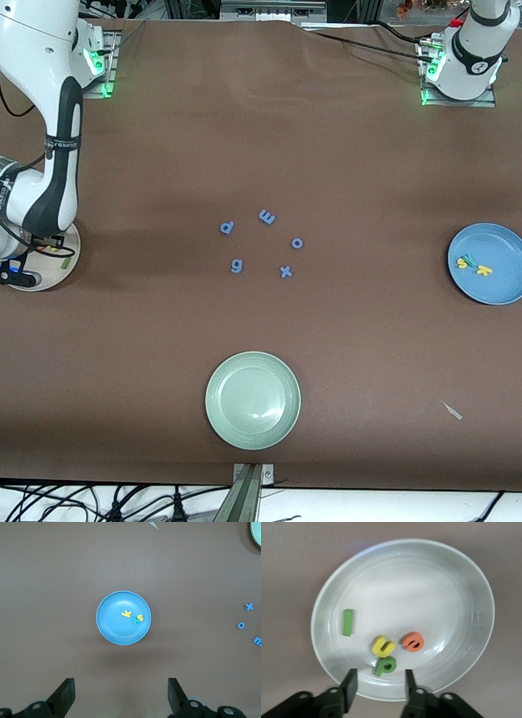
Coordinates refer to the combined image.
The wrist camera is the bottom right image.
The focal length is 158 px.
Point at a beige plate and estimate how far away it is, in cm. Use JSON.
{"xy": [465, 583], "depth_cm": 16.5}
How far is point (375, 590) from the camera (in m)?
0.17
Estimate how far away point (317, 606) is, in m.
0.14
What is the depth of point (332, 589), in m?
0.15
